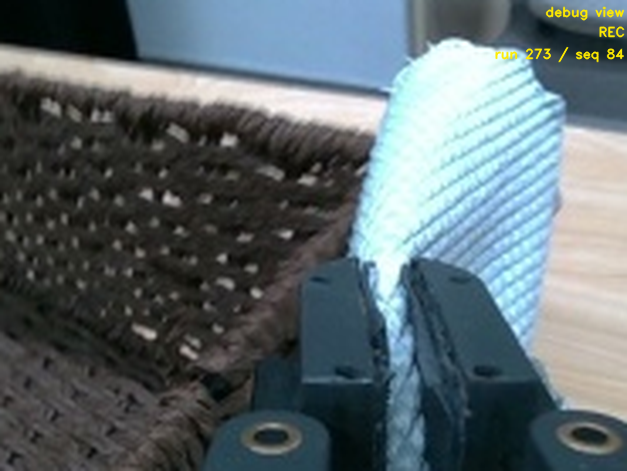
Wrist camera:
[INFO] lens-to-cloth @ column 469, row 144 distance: 5.7 inches.
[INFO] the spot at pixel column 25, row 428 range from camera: 10.8 inches.
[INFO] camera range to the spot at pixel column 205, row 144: 9.6 inches.
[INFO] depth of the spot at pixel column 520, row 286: 5.9 inches.
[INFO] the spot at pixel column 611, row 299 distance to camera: 12.0 inches.
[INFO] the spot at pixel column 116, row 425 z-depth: 10.7 inches.
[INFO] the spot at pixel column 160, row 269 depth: 11.0 inches.
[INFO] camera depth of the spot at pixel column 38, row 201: 11.7 inches.
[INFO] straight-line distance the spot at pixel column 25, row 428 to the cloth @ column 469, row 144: 8.2 inches.
